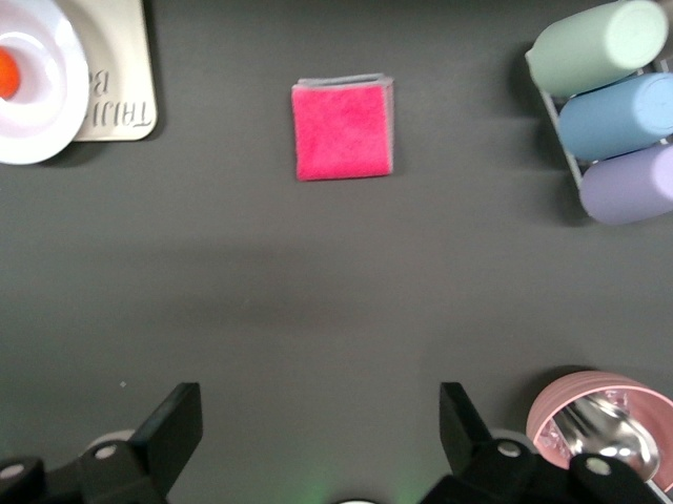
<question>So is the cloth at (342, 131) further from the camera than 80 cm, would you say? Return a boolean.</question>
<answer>false</answer>
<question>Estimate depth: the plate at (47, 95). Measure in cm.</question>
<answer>52.5 cm</answer>
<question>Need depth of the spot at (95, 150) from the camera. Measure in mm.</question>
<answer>542 mm</answer>
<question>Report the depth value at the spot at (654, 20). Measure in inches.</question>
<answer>13.1 in</answer>
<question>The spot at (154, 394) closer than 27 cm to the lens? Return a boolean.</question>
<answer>false</answer>
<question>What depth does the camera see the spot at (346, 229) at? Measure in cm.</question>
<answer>54.7 cm</answer>
